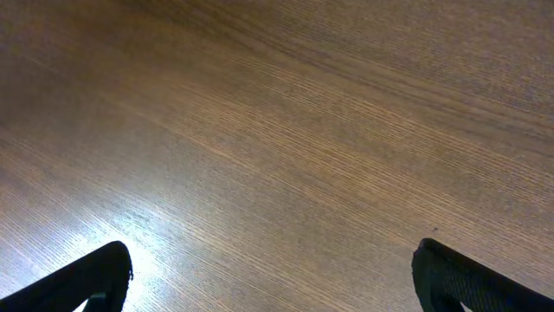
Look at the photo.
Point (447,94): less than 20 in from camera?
Yep.
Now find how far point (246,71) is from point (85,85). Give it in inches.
7.2 in.
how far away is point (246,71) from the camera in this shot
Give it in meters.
0.265 m.
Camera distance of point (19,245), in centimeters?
29.4 cm.
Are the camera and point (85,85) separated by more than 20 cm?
Yep.
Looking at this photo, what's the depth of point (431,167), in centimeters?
22.4 cm.
